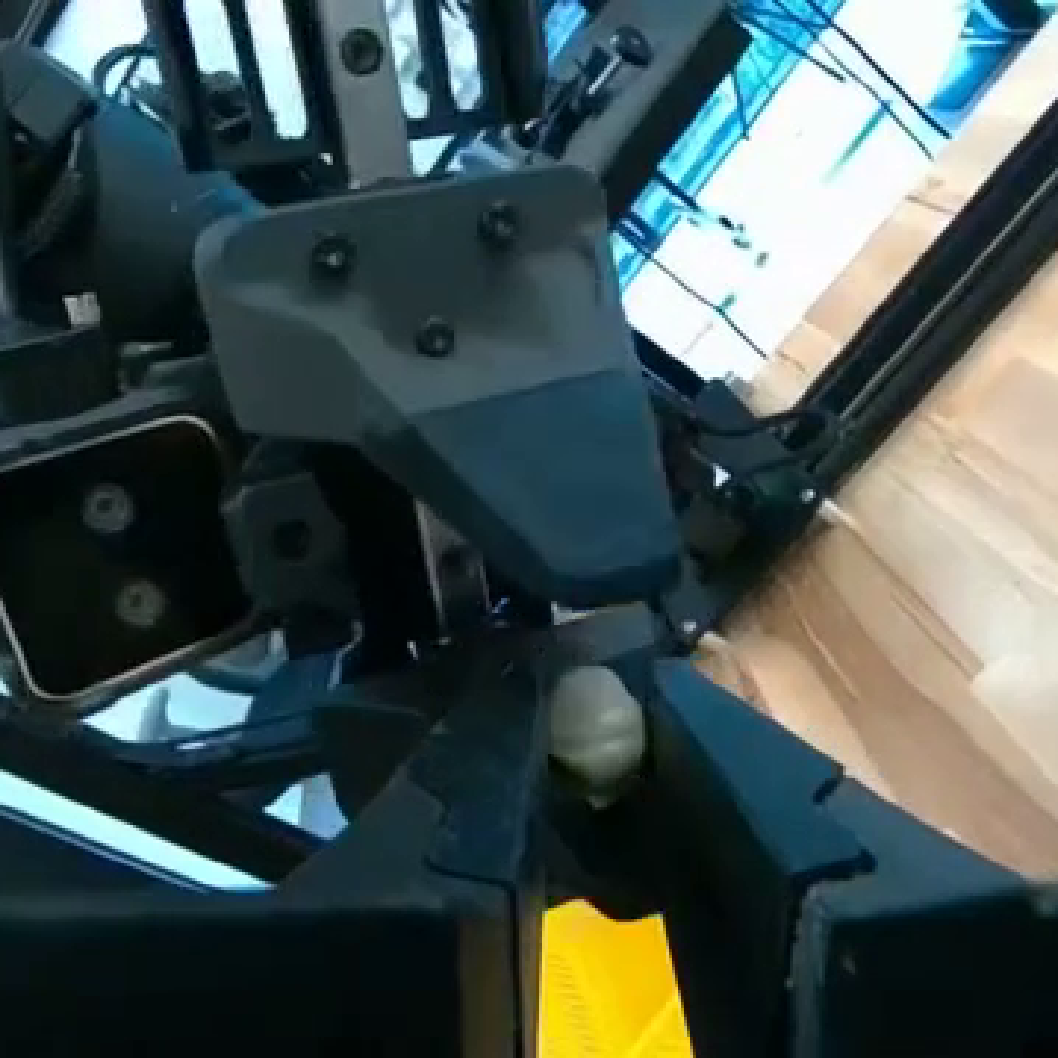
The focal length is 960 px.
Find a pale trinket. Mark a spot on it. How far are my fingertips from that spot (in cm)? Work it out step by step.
Where the fingertips would meet: at (611, 692), depth ≈ 10.9 cm
Pale trinket: at (590, 720), depth ≈ 9.7 cm
Ahead = object depth - fingertip depth = 9.7 - 10.9 = -1.2 cm
Right of the fingertips ≈ -0.3 cm
Down from the fingertips ≈ 0.1 cm
Total distance = √(ahead² + right² + down²) = √((-1.2)² + (-0.3)² + 0.1²) = 1.2 cm
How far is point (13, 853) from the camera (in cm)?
234.8
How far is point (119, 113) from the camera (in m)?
0.20
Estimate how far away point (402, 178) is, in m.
0.14
